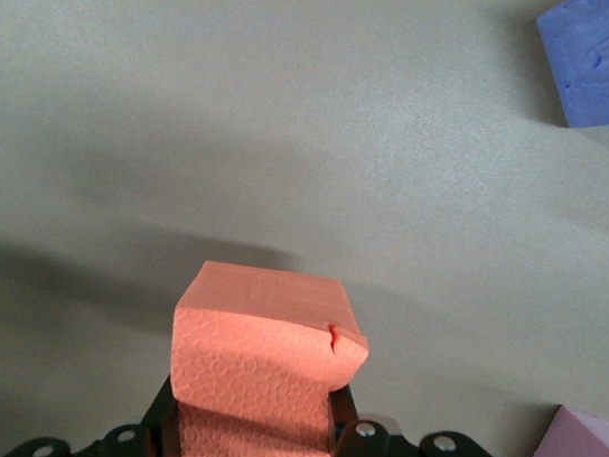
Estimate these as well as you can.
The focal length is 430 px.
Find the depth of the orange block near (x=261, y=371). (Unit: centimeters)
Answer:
13.0 cm
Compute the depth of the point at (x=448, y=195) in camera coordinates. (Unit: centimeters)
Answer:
23.6 cm
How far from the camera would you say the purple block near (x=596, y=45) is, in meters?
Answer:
0.189 m
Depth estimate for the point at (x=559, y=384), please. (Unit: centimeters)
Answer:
25.8 cm
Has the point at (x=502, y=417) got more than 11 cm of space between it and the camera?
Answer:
yes
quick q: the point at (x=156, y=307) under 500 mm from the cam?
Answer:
yes
